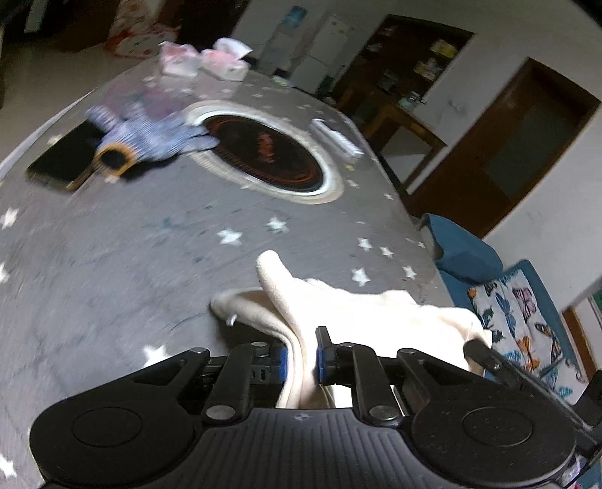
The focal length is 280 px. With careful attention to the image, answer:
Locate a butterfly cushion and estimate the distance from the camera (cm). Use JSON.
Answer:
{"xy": [519, 312], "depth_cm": 117.9}

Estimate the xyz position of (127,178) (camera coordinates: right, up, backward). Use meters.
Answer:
(-0.189, 0.093, -0.249)

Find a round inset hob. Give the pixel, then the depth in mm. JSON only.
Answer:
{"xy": [263, 151], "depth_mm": 444}

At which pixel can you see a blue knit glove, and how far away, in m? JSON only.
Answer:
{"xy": [151, 135], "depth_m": 0.279}

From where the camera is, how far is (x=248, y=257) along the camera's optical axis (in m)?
0.272

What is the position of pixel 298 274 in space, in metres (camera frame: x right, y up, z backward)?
(-0.005, -0.010, -0.293)

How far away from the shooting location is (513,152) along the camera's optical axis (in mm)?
1707

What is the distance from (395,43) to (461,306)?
160.98 inches

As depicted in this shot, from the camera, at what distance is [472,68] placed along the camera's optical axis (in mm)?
1876

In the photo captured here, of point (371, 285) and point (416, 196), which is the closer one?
point (371, 285)

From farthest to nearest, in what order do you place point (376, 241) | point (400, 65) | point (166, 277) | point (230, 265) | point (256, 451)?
point (400, 65) > point (376, 241) > point (230, 265) > point (166, 277) > point (256, 451)

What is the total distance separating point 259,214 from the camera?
32.3cm

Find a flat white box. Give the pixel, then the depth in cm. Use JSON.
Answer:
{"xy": [339, 137], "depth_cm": 65.4}

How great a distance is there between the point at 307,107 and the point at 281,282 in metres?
0.793

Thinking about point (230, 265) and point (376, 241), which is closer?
point (230, 265)

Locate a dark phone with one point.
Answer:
(60,158)

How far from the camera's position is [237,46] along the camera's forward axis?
0.576 m

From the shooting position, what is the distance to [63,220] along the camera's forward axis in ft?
0.590

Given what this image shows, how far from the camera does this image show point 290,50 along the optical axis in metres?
3.528

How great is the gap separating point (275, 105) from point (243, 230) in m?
0.506

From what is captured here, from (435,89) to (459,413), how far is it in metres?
3.283

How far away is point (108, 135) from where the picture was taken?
0.229m

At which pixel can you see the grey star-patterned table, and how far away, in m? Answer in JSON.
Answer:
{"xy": [113, 245], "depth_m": 0.199}
